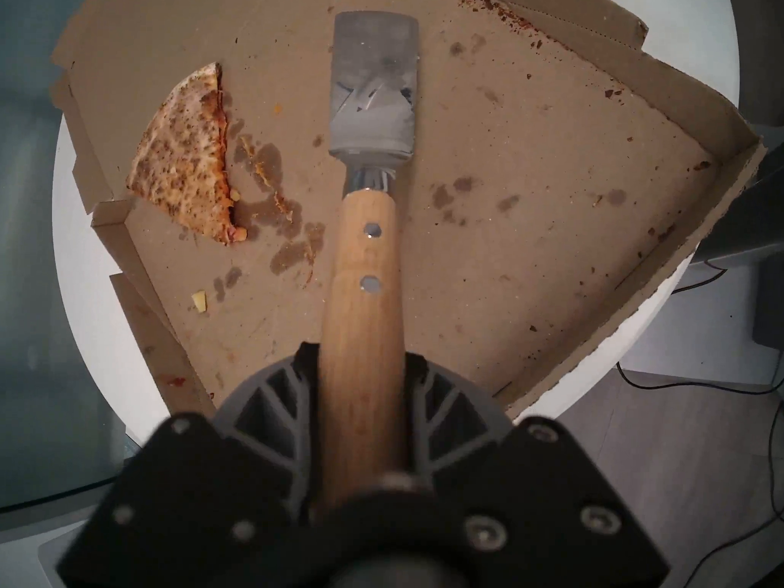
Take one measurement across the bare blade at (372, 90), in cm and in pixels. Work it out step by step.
Actual size ≈ 5.1 cm
Edges: (331, 89), (415, 93)
Size in pixels = √((415 − 331)² + (93 − 89)²) = 84 px
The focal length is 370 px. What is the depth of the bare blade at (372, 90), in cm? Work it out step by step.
Distance from the camera = focal length × actual size / size in pixels = 370 × 5.1 / 84 = 22.5 cm
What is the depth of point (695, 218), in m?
0.163
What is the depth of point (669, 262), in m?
0.154
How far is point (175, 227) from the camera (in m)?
0.389
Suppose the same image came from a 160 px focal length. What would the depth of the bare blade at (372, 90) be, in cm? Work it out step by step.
Distance from the camera = focal length × actual size / size in pixels = 160 × 5.1 / 84 = 9.7 cm
